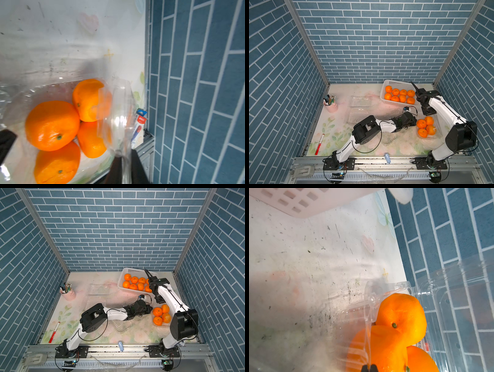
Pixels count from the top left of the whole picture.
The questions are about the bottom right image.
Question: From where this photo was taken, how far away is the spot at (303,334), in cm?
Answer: roughly 10.8 cm

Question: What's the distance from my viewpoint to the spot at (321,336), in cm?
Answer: roughly 12.1 cm

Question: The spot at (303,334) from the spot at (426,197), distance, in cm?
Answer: roughly 41.8 cm

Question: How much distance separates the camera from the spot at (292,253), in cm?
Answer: roughly 12.1 cm

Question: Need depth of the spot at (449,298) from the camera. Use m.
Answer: roughly 0.361 m

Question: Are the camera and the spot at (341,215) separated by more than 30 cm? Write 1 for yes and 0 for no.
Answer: 0

